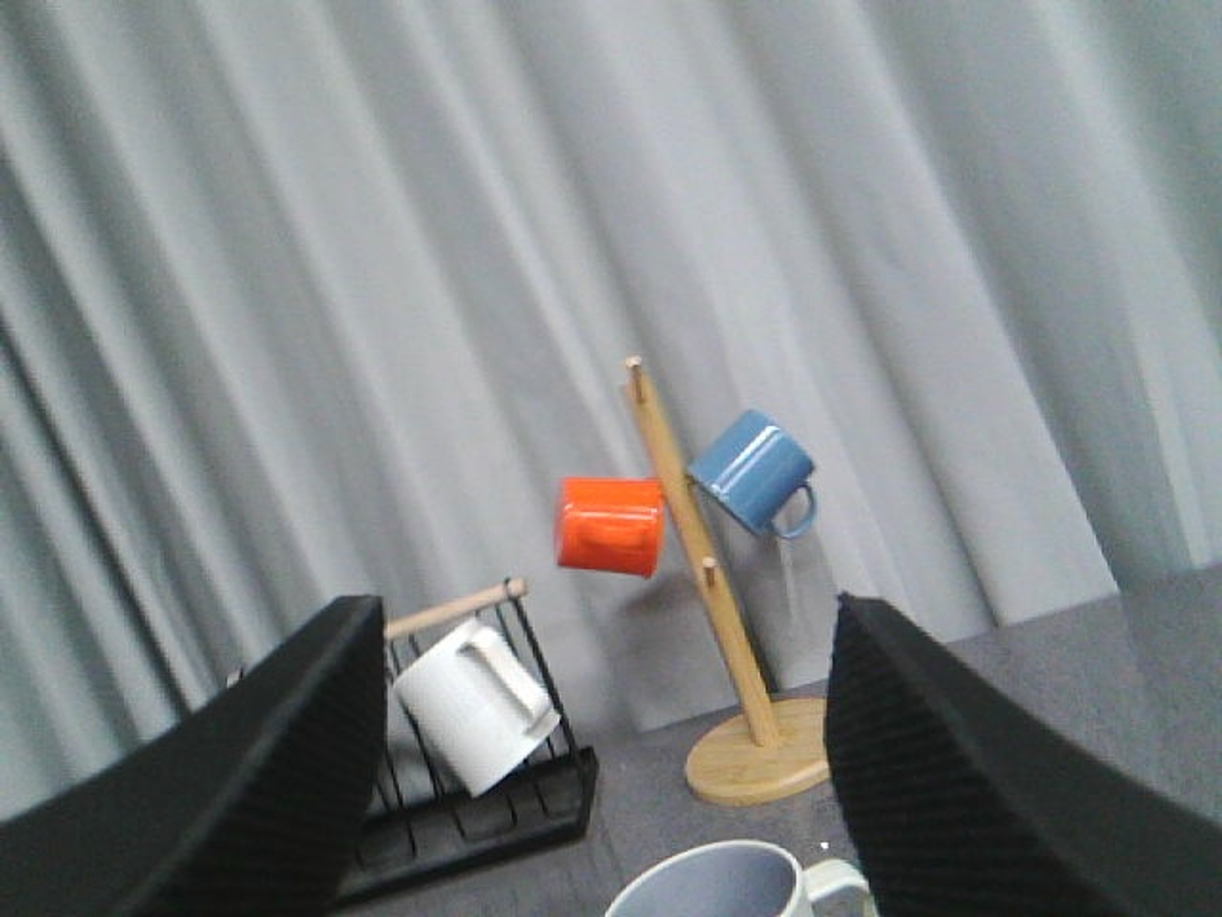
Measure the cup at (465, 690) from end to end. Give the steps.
True size: about 10.2 cm
Edges: (431, 648), (522, 760)
Size in the image = sqrt((522 - 431)^2 + (760 - 648)^2) = 144 px
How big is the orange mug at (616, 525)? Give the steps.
True size: about 7.7 cm
Edges: (556, 523), (662, 528)
Size in the image = sqrt((662 - 556)^2 + (528 - 523)^2) = 106 px
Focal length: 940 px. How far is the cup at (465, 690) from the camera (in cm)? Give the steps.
Depth = focal length * true size / size in the image = 940 * 10.2 / 144 = 66.6 cm
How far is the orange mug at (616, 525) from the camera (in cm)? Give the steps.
Depth = focal length * true size / size in the image = 940 * 7.7 / 106 = 68.3 cm
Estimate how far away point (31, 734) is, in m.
0.895
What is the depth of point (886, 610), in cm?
11.0
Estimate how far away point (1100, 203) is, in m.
0.710
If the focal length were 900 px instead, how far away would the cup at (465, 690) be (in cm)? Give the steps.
Depth = focal length * true size / size in the image = 900 * 10.2 / 144 = 63.8 cm
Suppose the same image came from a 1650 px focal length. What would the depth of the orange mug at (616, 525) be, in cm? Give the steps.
Depth = focal length * true size / size in the image = 1650 * 7.7 / 106 = 119.9 cm
